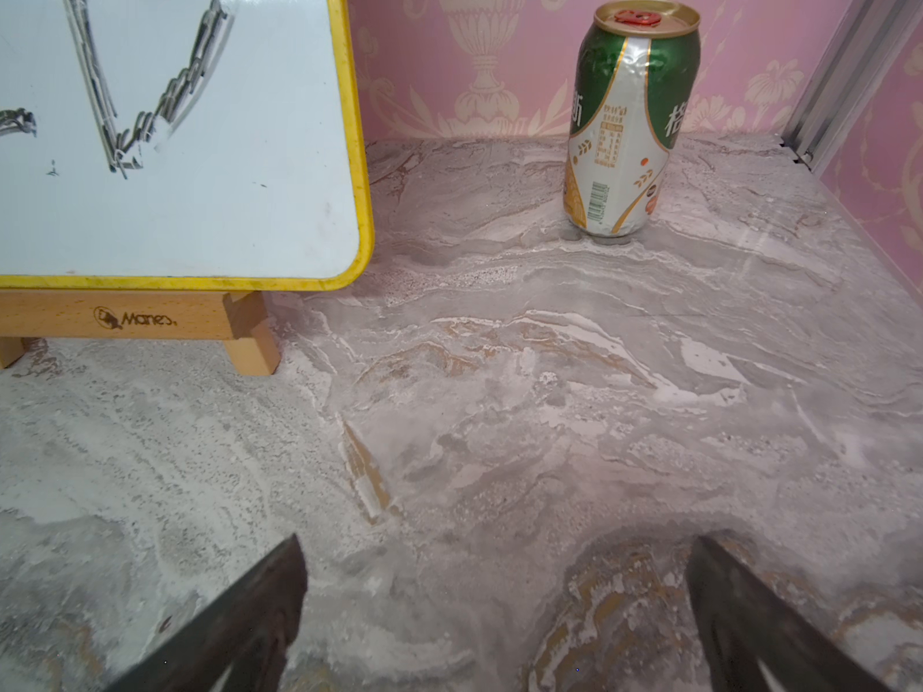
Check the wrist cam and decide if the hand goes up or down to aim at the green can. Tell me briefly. Up, as the camera sees it.
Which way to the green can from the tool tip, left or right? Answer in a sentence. For the green can, it's right.
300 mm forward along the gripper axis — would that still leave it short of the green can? no
